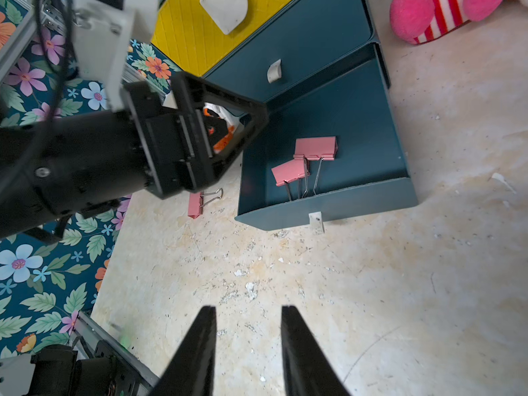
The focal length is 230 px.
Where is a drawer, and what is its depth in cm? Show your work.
Pixel: (320, 27)
Edges: (273, 18), (307, 77)
Size in the image = sqrt((307 - 273)^2 + (77 - 18)^2) = 68 px
True size: about 6.6 cm
Depth = focal length * true size / size in the image = 230 * 6.6 / 68 = 22.3 cm
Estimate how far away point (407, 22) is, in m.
0.230
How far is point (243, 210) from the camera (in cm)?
28.6
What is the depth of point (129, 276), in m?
0.545
